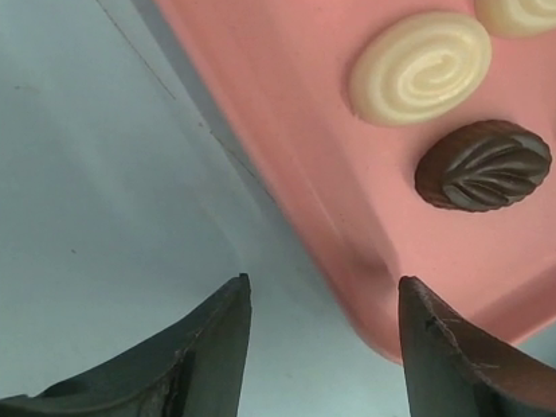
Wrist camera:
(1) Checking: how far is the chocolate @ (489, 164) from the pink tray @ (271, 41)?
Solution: 6.5 cm
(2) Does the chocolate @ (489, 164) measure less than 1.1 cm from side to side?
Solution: No
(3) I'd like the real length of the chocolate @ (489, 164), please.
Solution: 3.7 cm
